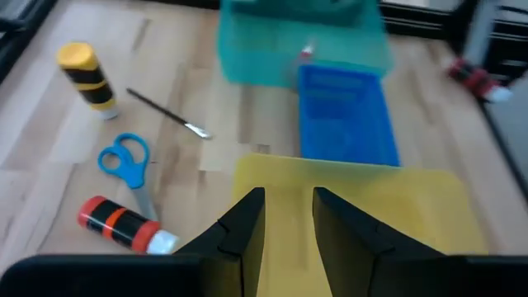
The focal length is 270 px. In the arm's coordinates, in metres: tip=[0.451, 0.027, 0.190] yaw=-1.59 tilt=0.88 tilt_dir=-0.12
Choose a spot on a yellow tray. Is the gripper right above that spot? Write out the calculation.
Yellow tray: pixel (415, 198)
Where the gripper would land: (252, 264)
Gap right in the picture ≈ 0.207 m
Gap up in the picture ≈ 0.081 m
Picture right, in the arm's axes = (cos(yaw), sin(yaw)) = (cos(-1.59), sin(-1.59)) = (-0.019, -1.000)
Picture up, in the arm's axes = (-sin(yaw), cos(yaw)) = (1.000, -0.019)
Move = gap right * picture right + gap up * picture up = 0.207 * (-0.019, -1.000) + 0.081 * (1.000, -0.019) = (0.077, -0.209) m
Goal = tip + move = (0.451, 0.027) + (0.077, -0.209) = (0.528, -0.182) m
Distance to move = sqrt(0.077^2 + (-0.209)^2) = 0.223 m
Lined up (within 0.02 m)? 0.223 >= 0.02, so no
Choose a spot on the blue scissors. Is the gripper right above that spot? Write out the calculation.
Blue scissors: pixel (129, 172)
Where the gripper would land: (252, 264)
Gap right in the picture ≈ -0.148 m
Gap up in the picture ≈ 0.096 m
Picture right, in the arm's axes = (cos(yaw), sin(yaw)) = (cos(-1.59), sin(-1.59)) = (-0.019, -1.000)
Picture up, in the arm's axes = (-sin(yaw), cos(yaw)) = (1.000, -0.019)
Move = gap right * picture right + gap up * picture up = -0.148 * (-0.019, -1.000) + 0.096 * (1.000, -0.019) = (0.099, 0.146) m
Goal = tip + move = (0.451, 0.027) + (0.099, 0.146) = (0.550, 0.173) m
Distance to move = sqrt(0.099^2 + 0.146^2) = 0.176 m
Lined up (within 0.02 m)? 0.176 >= 0.02, so no
